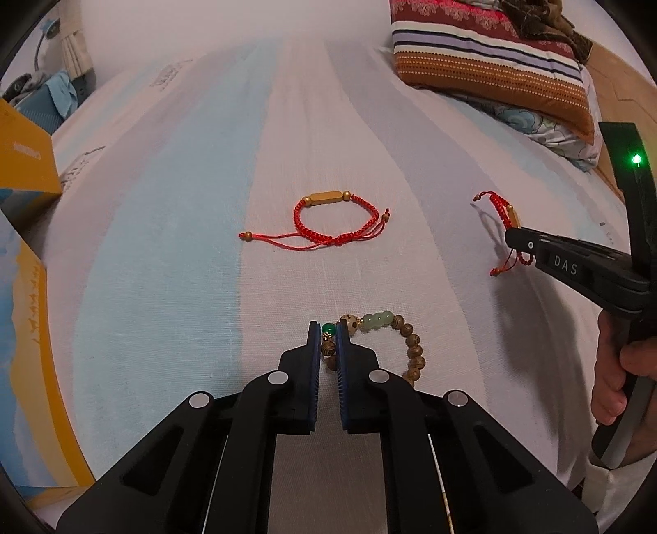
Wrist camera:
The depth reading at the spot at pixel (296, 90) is 40.9 cm.
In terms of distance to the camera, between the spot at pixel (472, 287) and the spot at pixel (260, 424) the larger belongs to the spot at pixel (472, 287).
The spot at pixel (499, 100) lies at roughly 47.3 cm from the camera.
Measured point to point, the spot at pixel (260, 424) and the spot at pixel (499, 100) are 85.0 cm apart.
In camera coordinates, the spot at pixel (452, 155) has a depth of 29.7 cm.
